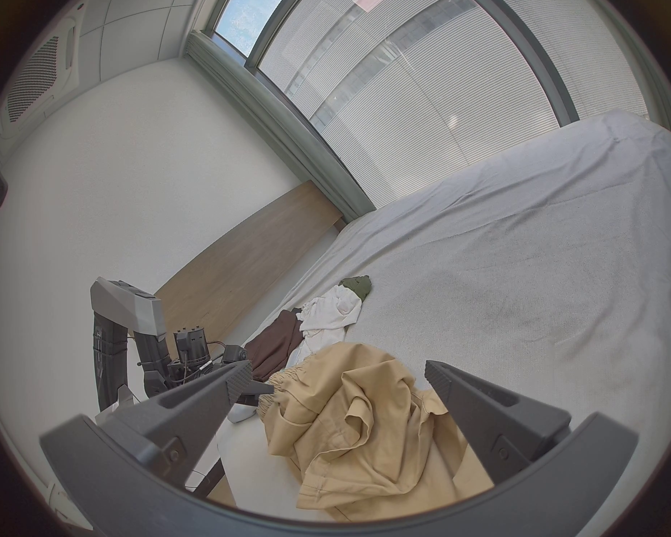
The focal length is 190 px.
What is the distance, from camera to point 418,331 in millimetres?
297

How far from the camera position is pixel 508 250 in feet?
0.887

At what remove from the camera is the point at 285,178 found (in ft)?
4.415

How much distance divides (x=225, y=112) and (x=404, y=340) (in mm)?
1859

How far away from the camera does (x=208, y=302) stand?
0.804m

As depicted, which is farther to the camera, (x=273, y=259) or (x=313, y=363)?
(x=273, y=259)

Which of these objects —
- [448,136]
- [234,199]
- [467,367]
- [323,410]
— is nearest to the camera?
[467,367]

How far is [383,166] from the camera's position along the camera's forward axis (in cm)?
117.2

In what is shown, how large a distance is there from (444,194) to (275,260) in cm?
92.9

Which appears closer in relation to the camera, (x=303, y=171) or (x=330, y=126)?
(x=330, y=126)

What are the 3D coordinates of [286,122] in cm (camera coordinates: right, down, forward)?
(-34.4, -100.7, 107.5)

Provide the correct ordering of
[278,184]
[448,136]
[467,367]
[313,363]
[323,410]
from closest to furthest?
1. [467,367]
2. [323,410]
3. [313,363]
4. [448,136]
5. [278,184]

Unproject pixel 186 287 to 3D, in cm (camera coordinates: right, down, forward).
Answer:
(-72.2, 9.0, 76.0)

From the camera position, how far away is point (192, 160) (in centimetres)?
90.4

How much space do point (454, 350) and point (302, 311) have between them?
50.2 centimetres

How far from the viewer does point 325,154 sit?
1170mm

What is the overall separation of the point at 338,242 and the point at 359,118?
848 millimetres

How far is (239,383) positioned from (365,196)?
53.48 inches

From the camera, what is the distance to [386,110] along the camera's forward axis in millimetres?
913

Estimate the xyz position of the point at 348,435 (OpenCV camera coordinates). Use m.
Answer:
(0.016, 0.212, 0.188)

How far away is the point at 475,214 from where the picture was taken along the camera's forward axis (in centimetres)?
42.2

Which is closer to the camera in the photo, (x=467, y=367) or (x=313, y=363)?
(x=467, y=367)

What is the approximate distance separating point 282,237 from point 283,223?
9.5 centimetres
